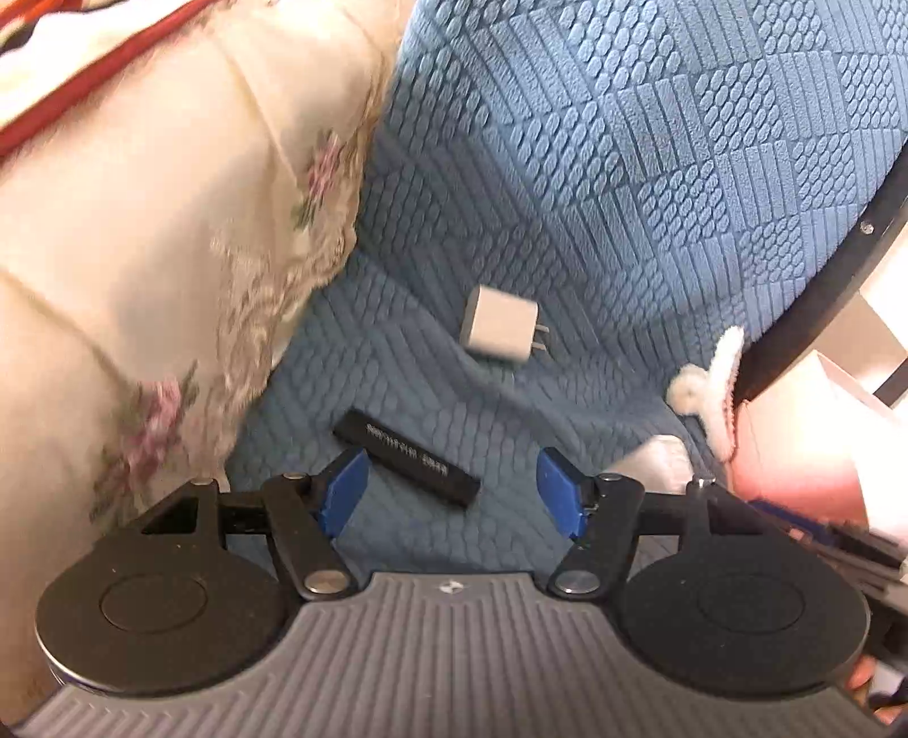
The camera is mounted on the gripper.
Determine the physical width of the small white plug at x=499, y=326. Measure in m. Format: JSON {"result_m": 0.046}
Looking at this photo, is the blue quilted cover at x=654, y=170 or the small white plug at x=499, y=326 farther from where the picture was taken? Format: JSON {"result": "small white plug"}
